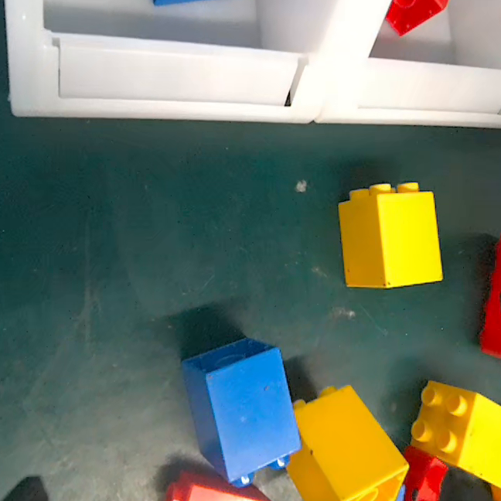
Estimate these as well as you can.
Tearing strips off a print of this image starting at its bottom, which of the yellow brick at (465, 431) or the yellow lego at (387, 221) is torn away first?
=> the yellow brick
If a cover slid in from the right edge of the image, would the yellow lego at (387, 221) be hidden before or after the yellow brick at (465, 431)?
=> after
